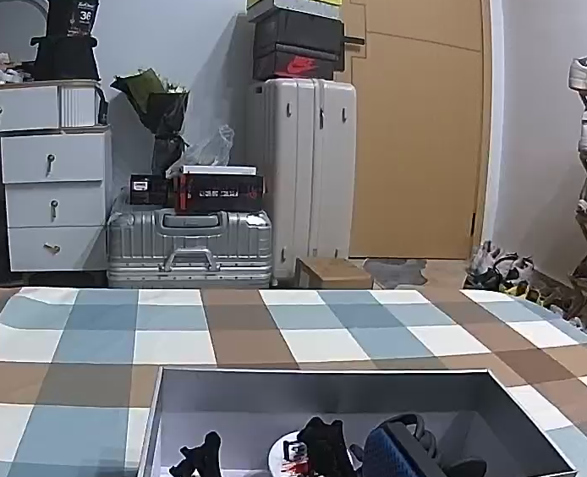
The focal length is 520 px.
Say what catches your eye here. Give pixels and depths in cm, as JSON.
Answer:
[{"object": "checked tablecloth", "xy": [5, 381], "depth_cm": 31.6}]

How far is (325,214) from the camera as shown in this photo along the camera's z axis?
1754 mm

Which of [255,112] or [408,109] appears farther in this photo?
[408,109]

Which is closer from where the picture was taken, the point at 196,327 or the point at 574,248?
the point at 196,327

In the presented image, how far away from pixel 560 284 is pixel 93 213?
1801 millimetres

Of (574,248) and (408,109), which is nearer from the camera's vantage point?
(574,248)

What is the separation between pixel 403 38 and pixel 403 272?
3.409 ft

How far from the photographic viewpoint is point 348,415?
265mm

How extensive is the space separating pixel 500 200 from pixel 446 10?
3.050 feet

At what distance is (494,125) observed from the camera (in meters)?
2.42

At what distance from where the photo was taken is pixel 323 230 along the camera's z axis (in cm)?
176.5

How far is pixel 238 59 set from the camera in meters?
2.06

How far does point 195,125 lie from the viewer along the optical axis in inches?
81.46

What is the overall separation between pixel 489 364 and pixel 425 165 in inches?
81.56

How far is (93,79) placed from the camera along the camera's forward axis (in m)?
1.58

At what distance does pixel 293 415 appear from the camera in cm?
25.9

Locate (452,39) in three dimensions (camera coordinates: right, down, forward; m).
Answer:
(0.805, -0.933, 2.294)

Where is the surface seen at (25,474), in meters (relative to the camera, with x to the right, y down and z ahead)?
(-0.136, 0.127, 0.229)
